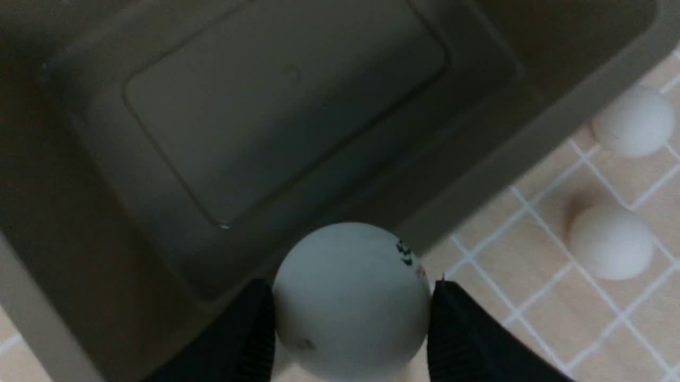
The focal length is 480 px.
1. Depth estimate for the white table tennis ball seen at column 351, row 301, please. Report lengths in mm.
The white table tennis ball seen at column 351, row 301 is at a depth of 105 millimeters.
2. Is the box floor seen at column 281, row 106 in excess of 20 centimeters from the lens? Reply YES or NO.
YES.
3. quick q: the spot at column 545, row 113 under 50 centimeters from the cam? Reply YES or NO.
YES.
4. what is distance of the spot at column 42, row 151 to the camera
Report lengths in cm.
The camera is separated from the spot at column 42, row 151 by 23.4 centimeters.
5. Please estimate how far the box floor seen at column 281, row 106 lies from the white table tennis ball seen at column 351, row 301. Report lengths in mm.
The direct distance between the box floor seen at column 281, row 106 and the white table tennis ball seen at column 351, row 301 works out to 195 millimeters.
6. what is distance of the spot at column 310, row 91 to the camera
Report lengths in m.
The distance between the lens and the spot at column 310, row 91 is 0.284 meters.
